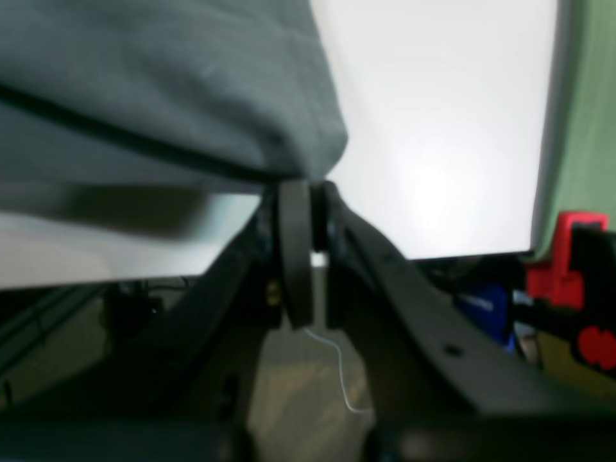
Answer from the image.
**Question:** Guess how far point 547,201 is from the lens.
[A] 34.7 cm
[B] 109.0 cm
[C] 61.5 cm
[D] 19.6 cm
**Answer:** D

**Question:** Check whether point 296,151 lies at a greater depth than point 533,65.
[A] No
[B] Yes
**Answer:** A

**Question:** Who is nearer to the camera, point 196,230 or point 283,359?
[A] point 283,359
[B] point 196,230
**Answer:** B

**Question:** From where this photo was taken, how far away is point 355,373?
[A] 264.9 cm
[B] 105.7 cm
[C] 167.3 cm
[D] 66.8 cm
**Answer:** B

**Question:** How much distance separates the camera from point 135,434?
[A] 4.0 cm
[B] 17.8 cm
[C] 8.5 cm
[D] 1.9 cm
**Answer:** A

**Question:** Work out how far point 283,359 is from point 355,373.
[A] 23.1 cm
[B] 15.2 cm
[C] 10.0 cm
[D] 35.0 cm
**Answer:** A

